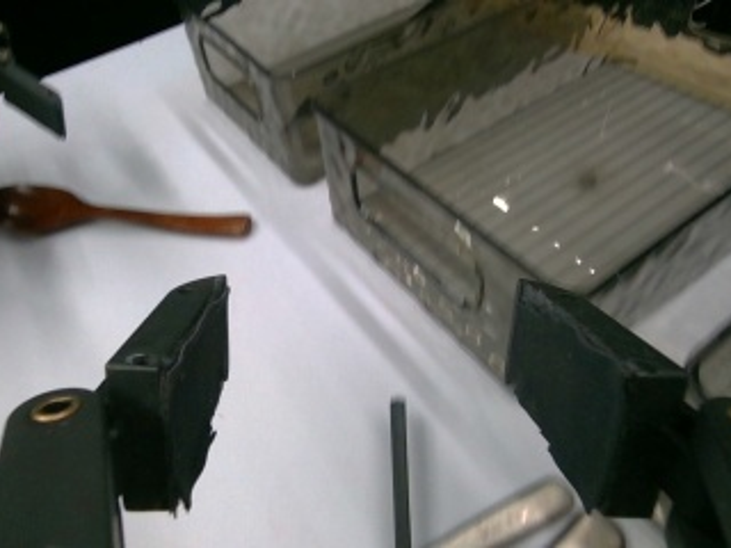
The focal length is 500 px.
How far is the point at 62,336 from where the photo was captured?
0.252m

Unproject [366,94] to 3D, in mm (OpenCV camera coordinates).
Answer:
(0, -91, 254)

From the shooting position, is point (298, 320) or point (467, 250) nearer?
point (467, 250)

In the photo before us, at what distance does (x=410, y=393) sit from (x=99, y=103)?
0.365 meters

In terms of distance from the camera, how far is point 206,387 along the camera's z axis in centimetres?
7.9

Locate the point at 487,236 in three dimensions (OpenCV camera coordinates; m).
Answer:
(0.040, -0.013, 0.171)

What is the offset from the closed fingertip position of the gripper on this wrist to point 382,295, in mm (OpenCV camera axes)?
(10, 4, 141)

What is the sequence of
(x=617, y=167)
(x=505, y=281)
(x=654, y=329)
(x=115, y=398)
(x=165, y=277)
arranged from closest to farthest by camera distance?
(x=115, y=398), (x=505, y=281), (x=654, y=329), (x=165, y=277), (x=617, y=167)

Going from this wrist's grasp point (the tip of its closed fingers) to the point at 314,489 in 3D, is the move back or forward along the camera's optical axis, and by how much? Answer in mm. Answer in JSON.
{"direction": "forward", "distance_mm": 83}

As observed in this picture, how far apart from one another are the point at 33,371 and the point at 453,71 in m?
0.278

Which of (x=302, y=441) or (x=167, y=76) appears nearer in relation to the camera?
(x=302, y=441)

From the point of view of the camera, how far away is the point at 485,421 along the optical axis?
20.9cm

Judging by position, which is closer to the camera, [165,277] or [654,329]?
[654,329]

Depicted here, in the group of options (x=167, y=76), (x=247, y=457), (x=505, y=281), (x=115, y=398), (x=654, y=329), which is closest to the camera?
(x=115, y=398)

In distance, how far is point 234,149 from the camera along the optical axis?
343 mm

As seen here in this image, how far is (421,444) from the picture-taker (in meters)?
0.205

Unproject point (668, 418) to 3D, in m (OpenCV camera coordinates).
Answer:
(0.040, 0.019, 0.070)

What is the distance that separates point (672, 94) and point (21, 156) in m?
0.469

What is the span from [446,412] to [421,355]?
0.029 meters

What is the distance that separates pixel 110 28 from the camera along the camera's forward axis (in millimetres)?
496

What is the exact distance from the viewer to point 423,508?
7.45 inches

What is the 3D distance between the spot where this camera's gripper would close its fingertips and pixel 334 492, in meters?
0.115

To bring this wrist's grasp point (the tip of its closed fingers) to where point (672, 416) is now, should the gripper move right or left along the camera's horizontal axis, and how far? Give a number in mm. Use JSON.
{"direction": "right", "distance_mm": 42}

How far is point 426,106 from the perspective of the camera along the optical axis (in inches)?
11.29

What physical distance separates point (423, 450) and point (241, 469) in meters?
0.076

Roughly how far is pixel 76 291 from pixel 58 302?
11mm

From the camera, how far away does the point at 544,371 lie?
8.9cm
